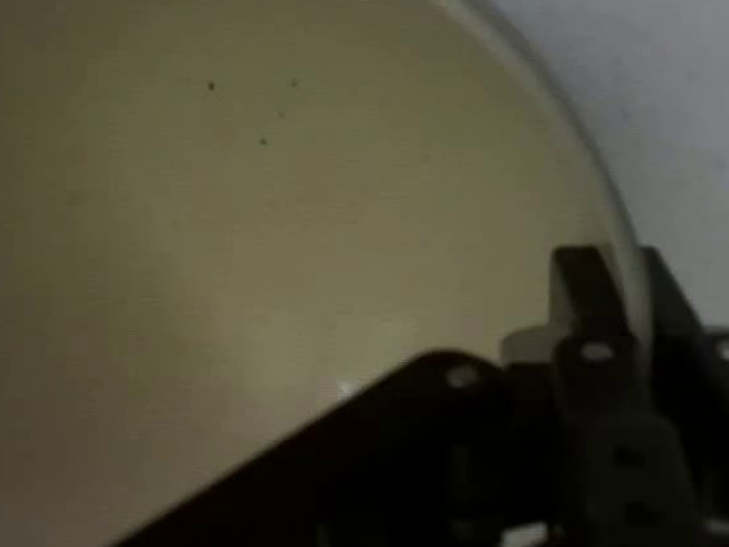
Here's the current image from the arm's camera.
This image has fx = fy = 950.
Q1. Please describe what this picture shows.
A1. The picture shows a dimly lit, close view of a round, beige, rimmed object with a few small dark specks on it, set against a pale surface, with a dark gripper at its edge.

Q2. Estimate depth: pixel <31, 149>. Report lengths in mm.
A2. 205

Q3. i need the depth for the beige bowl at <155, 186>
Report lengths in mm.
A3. 217

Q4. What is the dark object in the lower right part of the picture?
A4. It is a dark mechanical gripper.

